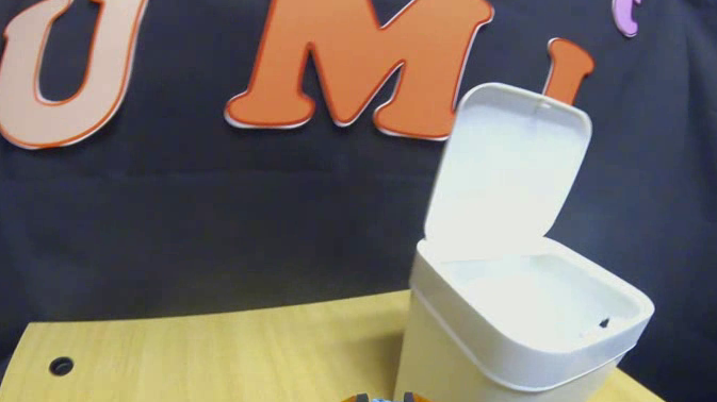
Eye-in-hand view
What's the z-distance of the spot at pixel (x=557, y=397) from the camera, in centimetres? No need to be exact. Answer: About 20 centimetres.
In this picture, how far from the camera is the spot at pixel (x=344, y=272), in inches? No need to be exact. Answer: About 23 inches.
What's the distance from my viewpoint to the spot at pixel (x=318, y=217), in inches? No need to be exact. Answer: About 21 inches.
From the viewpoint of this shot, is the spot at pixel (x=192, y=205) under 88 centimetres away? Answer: Yep.
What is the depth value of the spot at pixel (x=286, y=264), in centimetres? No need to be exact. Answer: About 53 centimetres.
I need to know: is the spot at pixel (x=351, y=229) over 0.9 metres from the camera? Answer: Nope.
